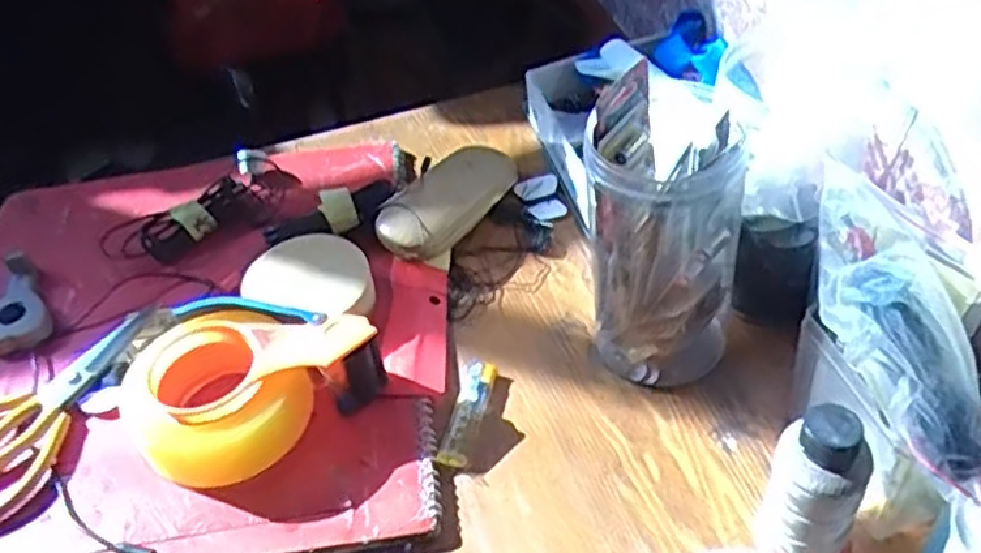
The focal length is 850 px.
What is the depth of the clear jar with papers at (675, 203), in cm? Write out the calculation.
Edge pixels: (647, 57), (647, 386)
True span ≈ 22.5 cm
Span in the image = 386 - 57 = 329 px
Distance from the camera = focal length × true span / span in the image = 850 × 22.5 / 329 = 58.1 cm
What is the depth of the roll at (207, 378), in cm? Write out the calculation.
Edge pixels: (149, 465), (306, 368)
True span ≈ 12.8 cm
Span in the image = √((306 - 149)² + (465 - 368)²) = 185 px
Distance from the camera = focal length × true span / span in the image = 850 × 12.8 / 185 = 58.8 cm
